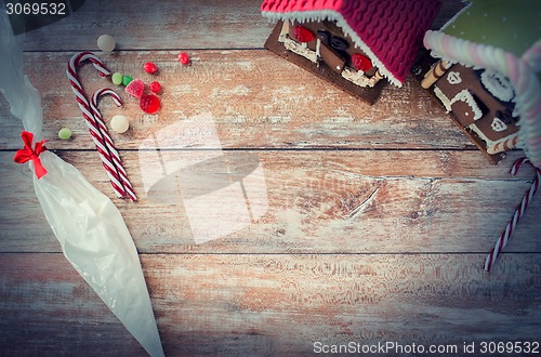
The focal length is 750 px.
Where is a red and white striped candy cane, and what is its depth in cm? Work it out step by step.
Pixel: (91, 117)
Edges: (77, 54), (117, 196)
Size in pixels = √((117 − 77)² + (196 − 54)²) = 148 px
True size ≈ 14.5 cm
Depth = focal length × true size ÷ size in pixels = 750 × 14.5 ÷ 148 = 73.5 cm
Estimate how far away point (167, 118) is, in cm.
75.0
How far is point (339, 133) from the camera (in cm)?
74.5
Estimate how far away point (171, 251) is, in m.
0.745
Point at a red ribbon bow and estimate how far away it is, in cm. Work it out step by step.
Pixel: (31, 154)
Edges: (23, 131), (40, 177)
Size in pixels = √((40 − 23)² + (177 − 131)²) = 49 px
True size ≈ 4.7 cm
Depth = focal length × true size ÷ size in pixels = 750 × 4.7 ÷ 49 = 71.9 cm
